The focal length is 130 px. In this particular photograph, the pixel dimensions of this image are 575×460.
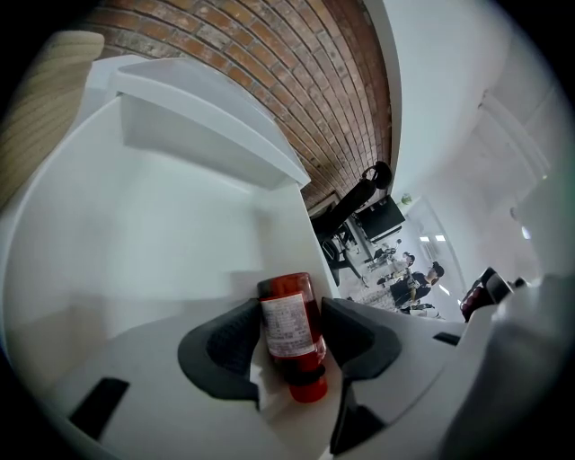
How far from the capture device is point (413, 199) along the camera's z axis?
2.12 meters

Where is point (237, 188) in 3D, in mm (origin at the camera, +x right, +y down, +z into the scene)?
(-60, -50, 147)

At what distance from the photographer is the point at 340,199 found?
141.4 centimetres

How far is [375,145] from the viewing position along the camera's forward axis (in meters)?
0.95

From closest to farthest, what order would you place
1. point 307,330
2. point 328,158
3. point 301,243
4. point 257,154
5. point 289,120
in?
1. point 307,330
2. point 257,154
3. point 301,243
4. point 289,120
5. point 328,158

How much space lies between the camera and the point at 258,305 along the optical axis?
86 millimetres

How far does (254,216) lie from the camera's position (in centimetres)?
14.9

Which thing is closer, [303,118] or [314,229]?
[303,118]

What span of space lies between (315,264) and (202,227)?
98mm

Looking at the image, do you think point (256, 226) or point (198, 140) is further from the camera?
point (256, 226)

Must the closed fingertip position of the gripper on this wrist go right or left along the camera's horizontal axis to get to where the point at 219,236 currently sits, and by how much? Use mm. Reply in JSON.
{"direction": "left", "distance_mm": 66}

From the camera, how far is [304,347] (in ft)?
0.24

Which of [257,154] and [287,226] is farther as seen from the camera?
[287,226]

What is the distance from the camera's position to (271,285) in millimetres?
93

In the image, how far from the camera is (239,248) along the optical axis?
0.12m

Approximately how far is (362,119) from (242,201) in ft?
3.38

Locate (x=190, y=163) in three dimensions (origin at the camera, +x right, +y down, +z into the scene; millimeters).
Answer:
(-93, -64, 102)

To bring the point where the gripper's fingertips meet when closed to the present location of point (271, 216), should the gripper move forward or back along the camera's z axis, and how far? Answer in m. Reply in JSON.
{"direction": "forward", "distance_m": 0.043}

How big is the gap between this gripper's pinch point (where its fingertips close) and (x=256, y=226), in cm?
8.1

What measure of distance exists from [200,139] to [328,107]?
0.81 m

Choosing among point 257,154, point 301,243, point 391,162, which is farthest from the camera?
point 391,162

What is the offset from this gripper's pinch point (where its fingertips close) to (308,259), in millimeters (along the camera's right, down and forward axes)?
(8, -29, 7)

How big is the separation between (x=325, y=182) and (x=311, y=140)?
0.55 meters

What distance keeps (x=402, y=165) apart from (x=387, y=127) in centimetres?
53.6

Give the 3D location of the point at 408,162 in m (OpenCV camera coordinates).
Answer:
(1.238, -0.731, 1.059)

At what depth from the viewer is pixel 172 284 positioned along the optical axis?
2.50 inches

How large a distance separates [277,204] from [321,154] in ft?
3.04
